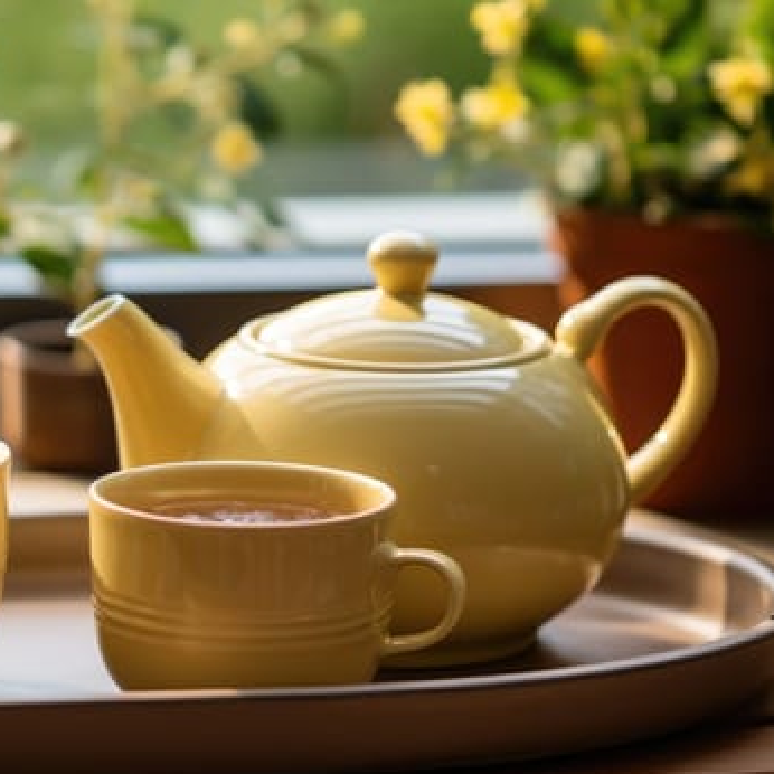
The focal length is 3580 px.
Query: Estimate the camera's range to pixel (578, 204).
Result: roughly 1.59 m
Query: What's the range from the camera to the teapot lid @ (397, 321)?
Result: roughly 1.26 m
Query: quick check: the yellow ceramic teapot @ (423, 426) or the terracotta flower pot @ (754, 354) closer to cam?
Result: the yellow ceramic teapot
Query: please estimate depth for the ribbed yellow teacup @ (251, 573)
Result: roughly 1.14 m
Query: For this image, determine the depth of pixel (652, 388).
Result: roughly 1.56 m
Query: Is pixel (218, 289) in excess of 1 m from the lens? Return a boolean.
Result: true
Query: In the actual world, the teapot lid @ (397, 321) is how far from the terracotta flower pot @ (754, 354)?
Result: roughly 0.34 m
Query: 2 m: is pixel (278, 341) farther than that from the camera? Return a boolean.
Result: false
